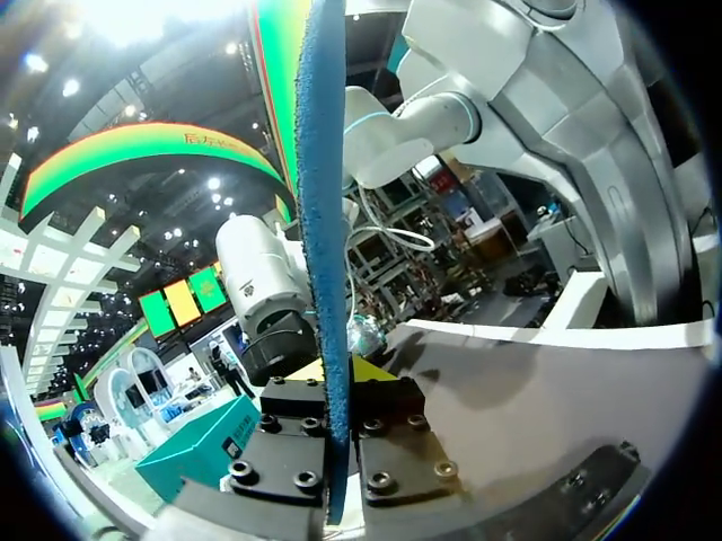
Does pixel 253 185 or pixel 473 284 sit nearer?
pixel 473 284

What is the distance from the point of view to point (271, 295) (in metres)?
0.267

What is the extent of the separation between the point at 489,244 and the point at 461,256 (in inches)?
33.23

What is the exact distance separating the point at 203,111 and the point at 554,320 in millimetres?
5640

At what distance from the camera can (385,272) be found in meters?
2.464

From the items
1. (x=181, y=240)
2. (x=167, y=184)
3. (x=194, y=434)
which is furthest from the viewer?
(x=181, y=240)

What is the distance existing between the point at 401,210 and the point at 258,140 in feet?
14.679

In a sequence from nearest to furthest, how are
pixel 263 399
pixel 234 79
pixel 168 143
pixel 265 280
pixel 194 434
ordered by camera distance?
pixel 263 399 → pixel 265 280 → pixel 194 434 → pixel 168 143 → pixel 234 79

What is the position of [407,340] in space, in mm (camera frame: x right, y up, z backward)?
(182, -236, -745)

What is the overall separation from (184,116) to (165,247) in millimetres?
3743

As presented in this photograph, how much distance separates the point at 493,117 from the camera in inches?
13.33

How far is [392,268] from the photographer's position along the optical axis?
2472 mm

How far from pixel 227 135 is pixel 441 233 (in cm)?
483.5

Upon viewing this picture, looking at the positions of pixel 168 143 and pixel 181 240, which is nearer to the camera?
pixel 168 143

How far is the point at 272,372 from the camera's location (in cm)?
19.1

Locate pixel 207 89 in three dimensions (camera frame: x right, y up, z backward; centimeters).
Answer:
(-276.7, 342.6, -293.1)

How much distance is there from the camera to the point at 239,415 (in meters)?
0.513

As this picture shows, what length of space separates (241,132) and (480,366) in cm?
593.0

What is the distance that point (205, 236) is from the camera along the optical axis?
240.03 inches

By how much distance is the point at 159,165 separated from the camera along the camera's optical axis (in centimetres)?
318.3

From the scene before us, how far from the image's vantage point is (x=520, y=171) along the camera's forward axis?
38.9cm

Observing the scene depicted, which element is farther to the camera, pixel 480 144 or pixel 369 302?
pixel 369 302

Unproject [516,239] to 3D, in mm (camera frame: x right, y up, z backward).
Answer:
(1583, 285, -1903)
